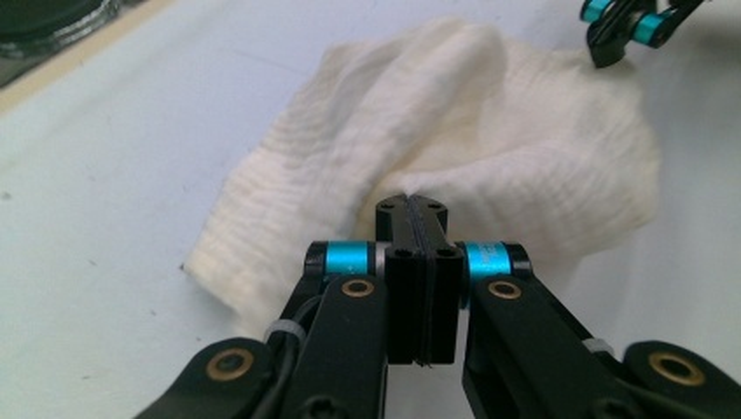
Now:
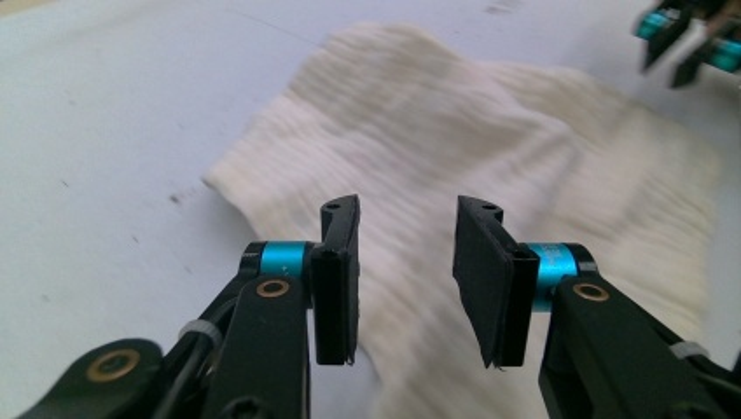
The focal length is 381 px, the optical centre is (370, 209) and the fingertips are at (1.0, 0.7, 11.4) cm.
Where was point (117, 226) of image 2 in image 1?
[138, 300]
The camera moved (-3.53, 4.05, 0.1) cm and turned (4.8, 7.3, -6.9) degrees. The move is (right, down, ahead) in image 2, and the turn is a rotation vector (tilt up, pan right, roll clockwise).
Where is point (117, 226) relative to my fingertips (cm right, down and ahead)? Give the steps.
Same point in image 1: (138, 300)
Lens distortion: small
Without the rotation = (138, 300) rotated by (-4.8, -7.3, 6.9) degrees = (46, 310)
Disparity in y = 310 - 226 = 84 px
Pixels from centre = 310 - 209 = 101 px
Depth = (focal length * move down - pixels from centre * move ahead) / disparity = (381 * 4.05 - 101 * 0.1) / 84 = (1543.05 - 10.1) / 84 = 1532.95 / 84 = 18.2 cm
Right of the camera = (x - centre x) * depth / focal length = (117 - 370) * 18.2 / 381 = -12.1 cm
Down from the camera = (y - centre y) * depth / focal length = (226 - 209) * 18.2 / 381 = 0.8 cm
From the fingertips = (right, down, depth) - fingertips = (-12.1, 0.8, 18.2) - (1.0, 0.7, 11.4) = (-13.1, 0.1, 6.8) cm
If I closed now, would that point be between the fingertips? no
